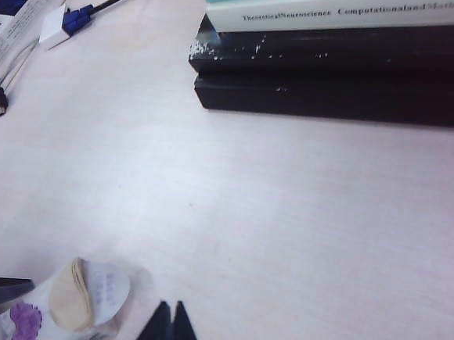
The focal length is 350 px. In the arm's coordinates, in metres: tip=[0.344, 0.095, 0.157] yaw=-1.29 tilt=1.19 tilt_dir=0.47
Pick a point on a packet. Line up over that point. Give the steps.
Packet: at (63, 316)
Spot straight below the gripper: below the picture
Offset right in the picture ≈ -0.134 m
Offset up in the picture ≈ 0.025 m
Picture right, in the arm's axes = (cos(yaw), sin(yaw)) = (cos(-1.29), sin(-1.29)) = (0.277, -0.961)
Picture up, in the arm's axes = (-sin(yaw), cos(yaw)) = (0.961, 0.277)
Move = offset right × picture right + offset up × picture up = -0.134 × (0.277, -0.961) + 0.025 × (0.961, 0.277) = (-0.013, 0.136) m
Goal = tip + move = (0.344, 0.095) + (-0.013, 0.136) = (0.331, 0.231) m
Distance to move = √((-0.013)² + 0.136²) = 0.137 m
Lined up already (within 0.02 m)? 0.137 ≥ 0.02, so no
